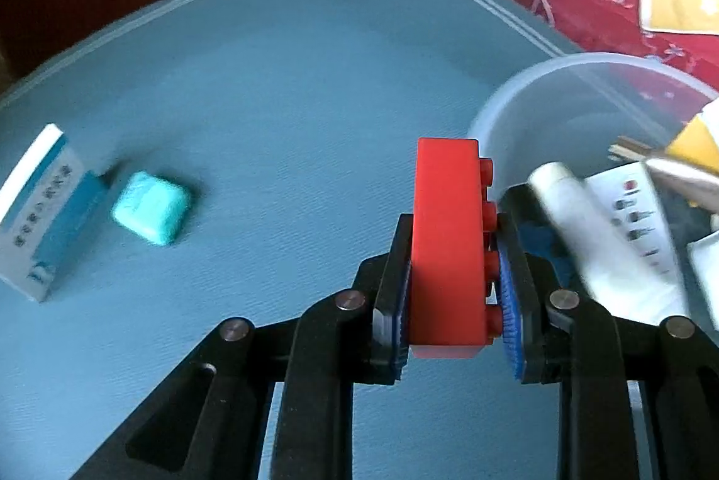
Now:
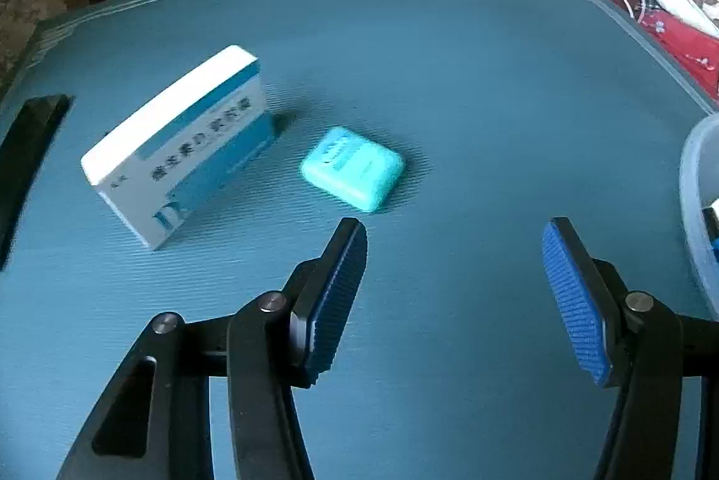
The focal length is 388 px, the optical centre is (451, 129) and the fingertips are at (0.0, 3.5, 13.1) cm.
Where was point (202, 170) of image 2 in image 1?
[52, 232]
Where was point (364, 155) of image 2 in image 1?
[153, 194]
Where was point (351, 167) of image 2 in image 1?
[143, 208]
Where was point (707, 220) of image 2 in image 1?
[514, 200]
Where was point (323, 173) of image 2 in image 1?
[127, 217]
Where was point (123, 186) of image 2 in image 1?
out of view
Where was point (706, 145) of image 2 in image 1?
[523, 105]
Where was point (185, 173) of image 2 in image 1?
[40, 237]
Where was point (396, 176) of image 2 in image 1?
[180, 208]
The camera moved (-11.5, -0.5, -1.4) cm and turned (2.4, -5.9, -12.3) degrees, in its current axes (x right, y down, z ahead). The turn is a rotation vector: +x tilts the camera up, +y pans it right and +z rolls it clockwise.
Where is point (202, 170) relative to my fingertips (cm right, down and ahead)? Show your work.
In image 1: (52, 232)
Lens distortion: too large to triangulate
Estimated depth ≈ 17.9 cm
Right of the camera ≈ -13.6 cm
Down from the camera ≈ 2.2 cm
From the fingertips = (right, down, depth) − fingertips = (-13.6, 2.2, 17.9) − (0.0, 3.5, 13.1) = (-13.6, -1.3, 4.8) cm
Is that point where the fingertips would close? no
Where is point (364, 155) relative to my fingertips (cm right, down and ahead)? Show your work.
In image 1: (153, 194)
Lens distortion: too large to triangulate
Estimated depth ≈ 20.8 cm
Right of the camera = (x − centre x) × depth ÷ focal length = (364 − 451) × 20.8 ÷ 388 = -4.7 cm
Down from the camera = (y − centre y) × depth ÷ focal length = (155 − 129) × 20.8 ÷ 388 = 1.4 cm
From the fingertips = (right, down, depth) − fingertips = (-4.7, 1.4, 20.8) − (0.0, 3.5, 13.1) = (-4.7, -2.1, 7.7) cm
Is that point where the fingertips would close? no
